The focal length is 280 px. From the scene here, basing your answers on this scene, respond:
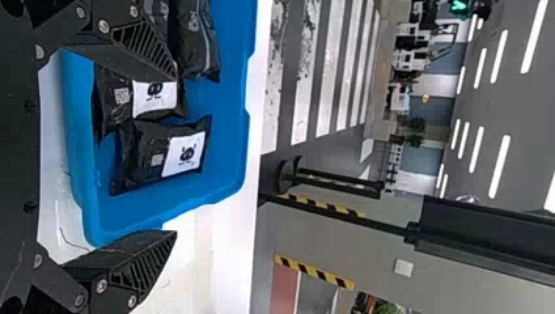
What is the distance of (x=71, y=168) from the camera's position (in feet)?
0.847

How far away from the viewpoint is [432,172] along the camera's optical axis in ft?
35.301

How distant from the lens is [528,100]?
15.153 feet

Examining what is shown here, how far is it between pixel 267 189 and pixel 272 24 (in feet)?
4.337

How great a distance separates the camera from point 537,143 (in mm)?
4028

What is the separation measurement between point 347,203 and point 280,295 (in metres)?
1.457

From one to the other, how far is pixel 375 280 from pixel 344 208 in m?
0.662

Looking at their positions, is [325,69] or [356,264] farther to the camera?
[325,69]

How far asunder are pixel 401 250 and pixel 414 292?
367 mm

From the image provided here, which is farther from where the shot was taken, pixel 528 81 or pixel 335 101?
pixel 528 81

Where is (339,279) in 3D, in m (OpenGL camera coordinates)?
(0.568, -1.135, -2.590)

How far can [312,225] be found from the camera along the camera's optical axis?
103.75 inches

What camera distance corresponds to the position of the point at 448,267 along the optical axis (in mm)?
2153

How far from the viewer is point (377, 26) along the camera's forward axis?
5715 mm

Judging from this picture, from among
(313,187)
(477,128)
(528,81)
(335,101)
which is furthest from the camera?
(477,128)

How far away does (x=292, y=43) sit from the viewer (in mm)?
2400

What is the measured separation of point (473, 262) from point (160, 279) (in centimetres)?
170.1

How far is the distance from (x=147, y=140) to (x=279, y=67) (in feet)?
6.847

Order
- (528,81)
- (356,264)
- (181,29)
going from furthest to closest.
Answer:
1. (528,81)
2. (356,264)
3. (181,29)

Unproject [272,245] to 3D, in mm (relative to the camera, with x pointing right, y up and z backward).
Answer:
(-48, -885, -2800)

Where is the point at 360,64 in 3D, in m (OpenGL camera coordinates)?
(1.449, 1.600, -4.944)

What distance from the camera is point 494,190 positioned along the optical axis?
524.9 centimetres

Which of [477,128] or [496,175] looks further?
[477,128]
